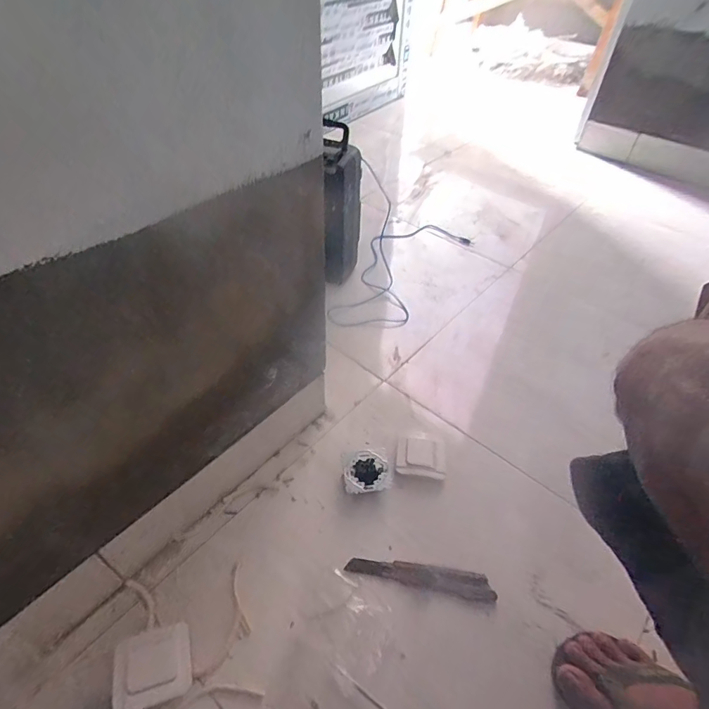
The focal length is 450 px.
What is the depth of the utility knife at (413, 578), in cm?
60.0
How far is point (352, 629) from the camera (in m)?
0.547
